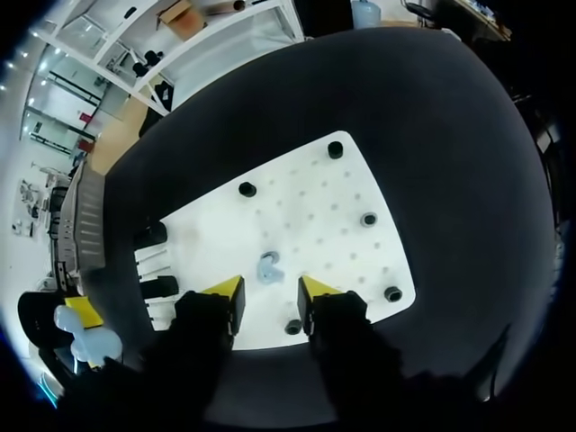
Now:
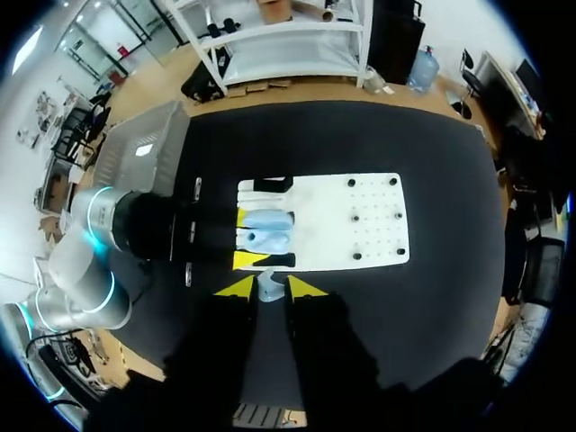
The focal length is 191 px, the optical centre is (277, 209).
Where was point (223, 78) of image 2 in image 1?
[171, 110]
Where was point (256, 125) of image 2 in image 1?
[142, 157]
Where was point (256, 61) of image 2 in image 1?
[197, 80]
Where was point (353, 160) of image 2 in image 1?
[250, 144]
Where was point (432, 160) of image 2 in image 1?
[402, 84]
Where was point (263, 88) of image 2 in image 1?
hidden
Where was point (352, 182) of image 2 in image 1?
[246, 185]
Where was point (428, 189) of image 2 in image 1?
[417, 135]
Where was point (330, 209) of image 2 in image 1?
[226, 247]
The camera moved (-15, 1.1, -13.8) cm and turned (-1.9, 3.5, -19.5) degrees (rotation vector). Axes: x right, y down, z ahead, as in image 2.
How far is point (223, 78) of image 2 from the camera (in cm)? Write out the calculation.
Match in image 1: (171, 110)
Lens distortion: too large to triangulate
Estimated depth ≈ 128.3 cm
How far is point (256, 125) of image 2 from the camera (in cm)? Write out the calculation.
Match in image 1: (142, 157)
Lens distortion: too large to triangulate
Estimated depth ≈ 37.2 cm
